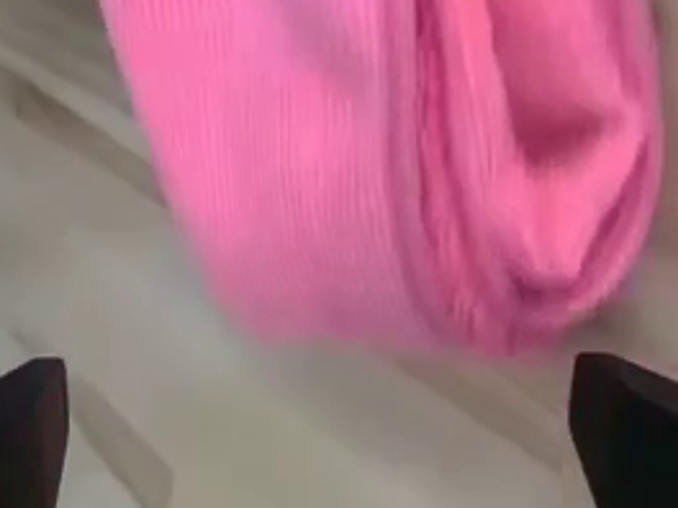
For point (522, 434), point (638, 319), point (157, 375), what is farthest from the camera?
point (157, 375)

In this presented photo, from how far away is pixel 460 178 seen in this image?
0.114 metres

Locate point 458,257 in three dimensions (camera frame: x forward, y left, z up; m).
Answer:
(0.118, -0.016, -0.001)

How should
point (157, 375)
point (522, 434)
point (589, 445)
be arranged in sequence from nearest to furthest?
point (589, 445)
point (522, 434)
point (157, 375)

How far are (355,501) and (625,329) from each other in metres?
0.084

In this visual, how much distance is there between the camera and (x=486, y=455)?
0.541 feet

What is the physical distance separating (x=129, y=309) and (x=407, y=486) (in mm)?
106

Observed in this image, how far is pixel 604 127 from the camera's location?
0.394ft

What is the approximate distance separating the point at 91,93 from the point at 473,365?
13.8 centimetres

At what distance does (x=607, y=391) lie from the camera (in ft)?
0.326

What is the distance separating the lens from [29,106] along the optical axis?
0.261 metres

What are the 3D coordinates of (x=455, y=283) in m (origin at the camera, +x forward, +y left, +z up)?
(0.118, -0.016, -0.004)

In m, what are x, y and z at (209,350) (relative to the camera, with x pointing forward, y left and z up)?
(0.222, 0.035, -0.026)

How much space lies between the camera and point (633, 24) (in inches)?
4.70

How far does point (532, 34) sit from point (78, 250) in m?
0.184

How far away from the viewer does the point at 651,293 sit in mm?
134

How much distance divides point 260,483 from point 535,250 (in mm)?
130

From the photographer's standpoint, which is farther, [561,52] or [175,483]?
[175,483]

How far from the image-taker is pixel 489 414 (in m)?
0.162

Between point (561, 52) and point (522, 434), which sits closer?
point (561, 52)

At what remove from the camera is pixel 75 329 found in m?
0.277

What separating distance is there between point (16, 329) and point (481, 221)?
0.248 m
